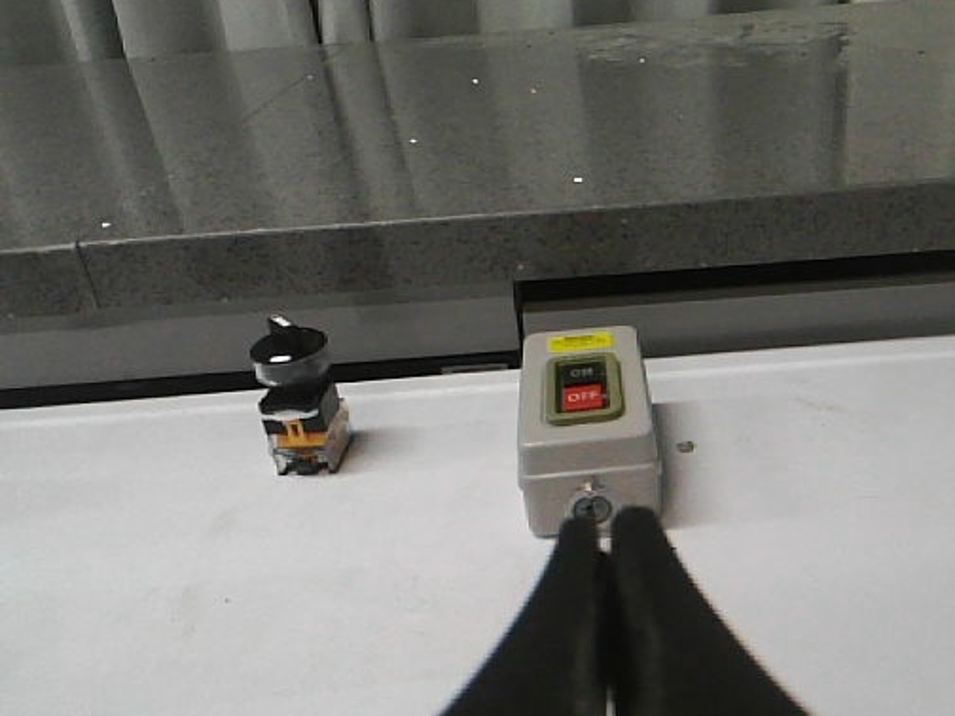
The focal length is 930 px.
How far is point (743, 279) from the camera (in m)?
0.528
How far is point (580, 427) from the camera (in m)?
0.383
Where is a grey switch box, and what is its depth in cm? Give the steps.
Location: (590, 429)
Endpoints: (517, 438), (655, 420)
Size in pixels = sqrt((655 - 517)^2 + (438 - 420)^2) = 139 px
Actual size ≈ 5.7 cm
Depth = focal length * actual size / size in pixels = 930 * 5.7 / 139 = 38.1 cm
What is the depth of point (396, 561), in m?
0.392
